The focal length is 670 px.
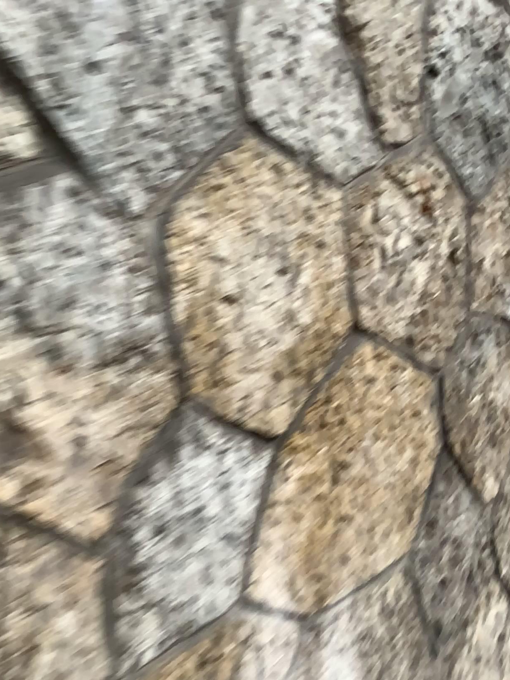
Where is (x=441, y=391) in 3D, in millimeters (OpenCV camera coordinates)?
(374, 103, 1345)

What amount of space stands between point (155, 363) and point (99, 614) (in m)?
0.32

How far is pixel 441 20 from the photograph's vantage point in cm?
127

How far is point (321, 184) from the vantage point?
3.44ft

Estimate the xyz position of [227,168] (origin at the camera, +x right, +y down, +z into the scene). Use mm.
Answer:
(-37, -234, 910)

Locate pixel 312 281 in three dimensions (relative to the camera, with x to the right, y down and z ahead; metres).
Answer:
(0.09, -0.09, 1.04)

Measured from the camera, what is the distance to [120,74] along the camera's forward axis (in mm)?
790

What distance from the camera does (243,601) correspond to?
0.99m

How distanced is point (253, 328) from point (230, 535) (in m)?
0.30

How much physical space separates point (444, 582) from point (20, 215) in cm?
115

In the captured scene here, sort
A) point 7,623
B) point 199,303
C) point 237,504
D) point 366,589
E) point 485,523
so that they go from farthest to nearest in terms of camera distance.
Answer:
point 485,523 → point 366,589 → point 237,504 → point 199,303 → point 7,623

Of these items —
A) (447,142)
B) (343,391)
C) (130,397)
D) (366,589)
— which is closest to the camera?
(130,397)

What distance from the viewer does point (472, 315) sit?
1.40m

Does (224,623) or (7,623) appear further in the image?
(224,623)

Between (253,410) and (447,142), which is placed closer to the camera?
(253,410)

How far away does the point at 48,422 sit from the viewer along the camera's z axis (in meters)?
0.75

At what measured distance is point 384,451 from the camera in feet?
4.02

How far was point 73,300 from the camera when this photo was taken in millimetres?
755

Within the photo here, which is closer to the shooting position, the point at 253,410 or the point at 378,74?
the point at 253,410

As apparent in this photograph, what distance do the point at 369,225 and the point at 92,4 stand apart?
57cm

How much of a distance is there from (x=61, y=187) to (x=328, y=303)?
48 cm

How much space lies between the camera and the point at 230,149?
0.91 metres

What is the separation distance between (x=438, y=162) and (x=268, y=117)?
0.46 m
